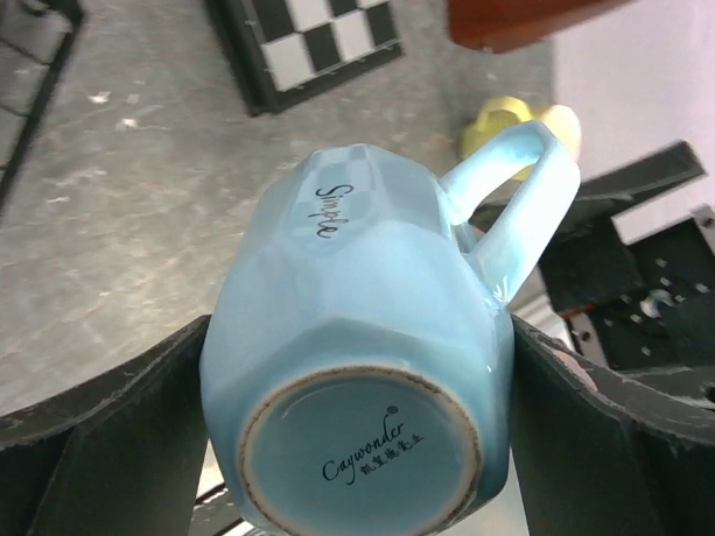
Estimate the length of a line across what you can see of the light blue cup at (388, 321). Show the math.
Real size: about 6.5 cm
Edge pixels: (226, 282), (511, 352)
Size in the image = sqrt((511 - 226)^2 + (352 - 282)^2) = 293 px
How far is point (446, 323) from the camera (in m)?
0.095
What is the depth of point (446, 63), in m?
0.568
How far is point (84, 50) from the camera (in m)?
0.343
